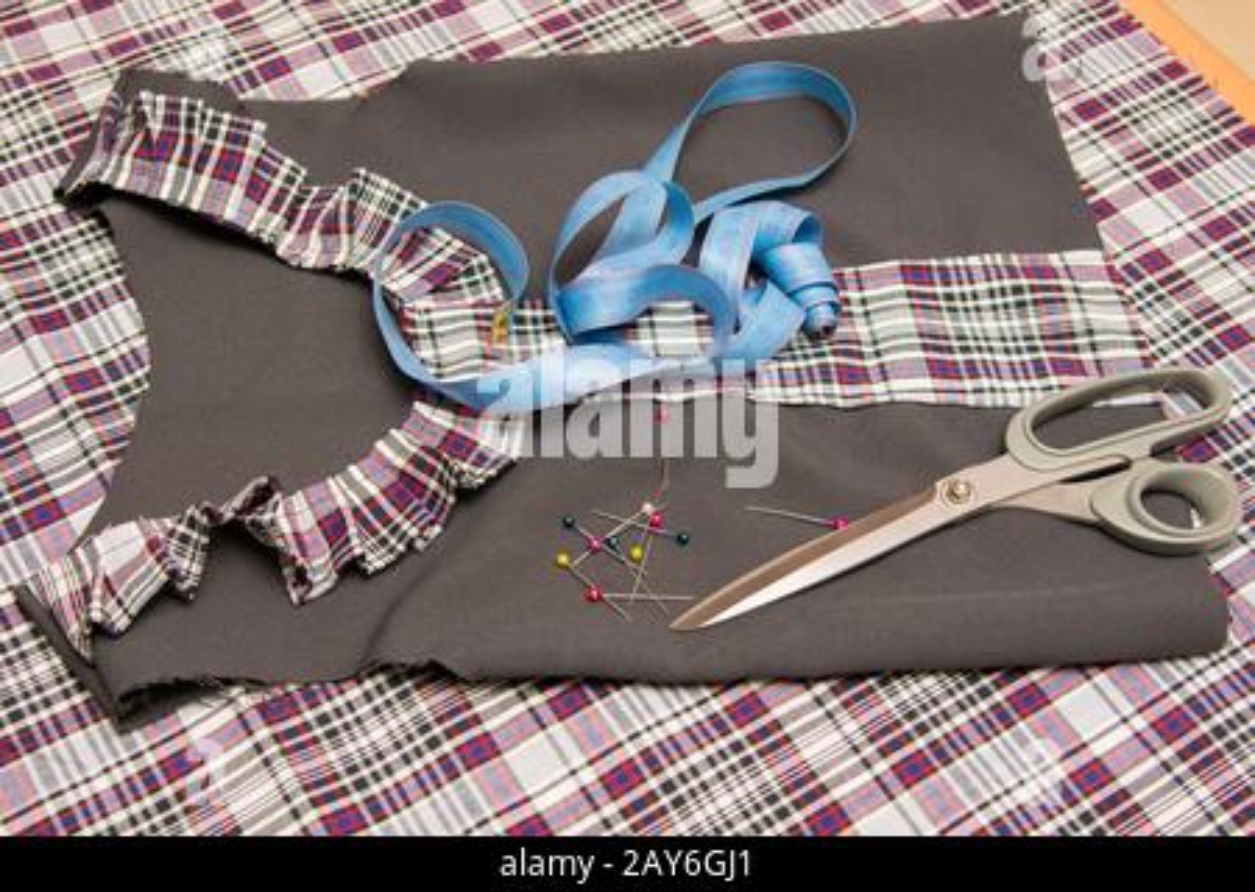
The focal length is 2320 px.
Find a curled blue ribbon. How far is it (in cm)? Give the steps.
Location: (656, 263)
Edge pixels: (400, 369), (852, 135)
Span in pixels = √((852 - 400)² + (369 - 135)²) = 509 px
True span ≈ 20.7 cm
Depth = focal length · true span / span in pixels = 2320 · 20.7 / 509 = 94.3 cm
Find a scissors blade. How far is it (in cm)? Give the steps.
Location: (857, 542)
Edge pixels: (673, 625), (1033, 472)
Span in pixels = √((1033 - 673)² + (625 - 472)²) = 391 px
True span ≈ 14.9 cm
Depth = focal length · true span / span in pixels = 2320 · 14.9 / 391 = 88.4 cm
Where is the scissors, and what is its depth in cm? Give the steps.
Location: (1030, 486)
Edge pixels: (673, 625), (1225, 413)
Span in pixels = √((1225 - 673)² + (625 - 413)²) = 591 px
True span ≈ 22.7 cm
Depth = focal length · true span / span in pixels = 2320 · 22.7 / 591 = 89.1 cm
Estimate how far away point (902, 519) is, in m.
0.887
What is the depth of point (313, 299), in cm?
96.5
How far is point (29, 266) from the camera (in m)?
0.994
